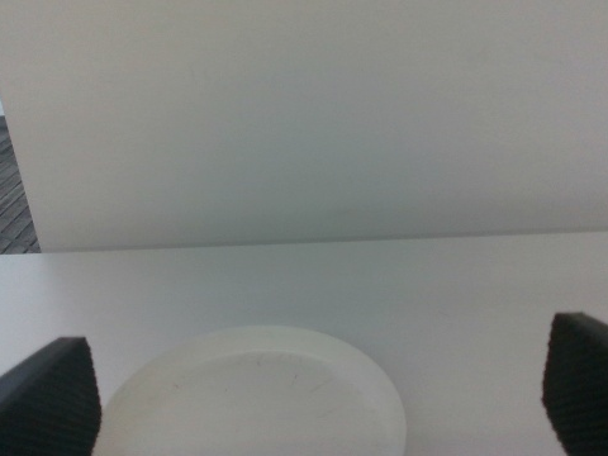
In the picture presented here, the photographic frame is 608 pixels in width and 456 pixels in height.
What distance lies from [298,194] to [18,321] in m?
0.293

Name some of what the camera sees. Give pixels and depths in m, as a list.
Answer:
- cream bowl (260, 393): 0.384 m

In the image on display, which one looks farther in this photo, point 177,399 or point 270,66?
point 270,66

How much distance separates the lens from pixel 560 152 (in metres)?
0.606

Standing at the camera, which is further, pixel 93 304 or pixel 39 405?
pixel 93 304

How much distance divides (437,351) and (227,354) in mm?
154

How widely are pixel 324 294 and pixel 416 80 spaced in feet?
0.770

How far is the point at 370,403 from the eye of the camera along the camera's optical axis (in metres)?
0.372

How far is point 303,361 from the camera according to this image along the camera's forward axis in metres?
0.411

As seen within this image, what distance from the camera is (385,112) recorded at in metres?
0.581

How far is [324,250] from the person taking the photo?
56.9 cm

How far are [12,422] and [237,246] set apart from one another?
55.7 centimetres

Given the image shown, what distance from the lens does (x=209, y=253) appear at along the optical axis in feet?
1.882

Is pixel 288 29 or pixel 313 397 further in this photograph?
pixel 288 29

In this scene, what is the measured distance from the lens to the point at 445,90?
1.882 ft

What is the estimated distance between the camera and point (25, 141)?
0.582m

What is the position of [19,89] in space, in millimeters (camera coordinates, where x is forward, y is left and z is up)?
(558, 275, 135)

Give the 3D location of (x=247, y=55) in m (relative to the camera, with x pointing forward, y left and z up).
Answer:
(0.552, 0.054, 0.166)
